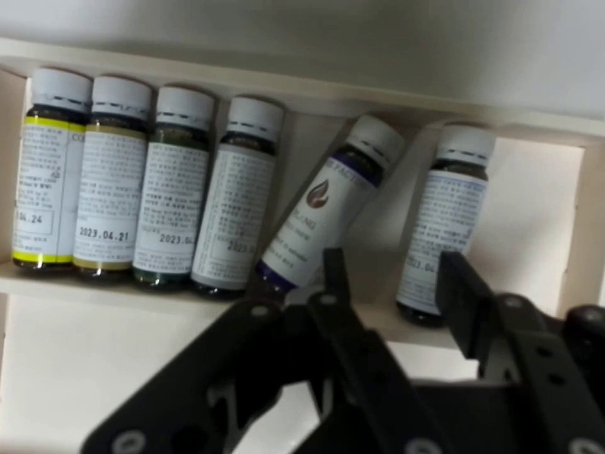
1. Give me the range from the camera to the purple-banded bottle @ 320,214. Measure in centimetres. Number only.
17.8
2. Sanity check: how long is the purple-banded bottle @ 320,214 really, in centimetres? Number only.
7.8
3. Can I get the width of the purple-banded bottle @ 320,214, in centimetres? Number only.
2.3
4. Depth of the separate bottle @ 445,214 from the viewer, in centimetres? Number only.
17.7
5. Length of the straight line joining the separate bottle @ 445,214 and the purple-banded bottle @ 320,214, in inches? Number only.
1.9
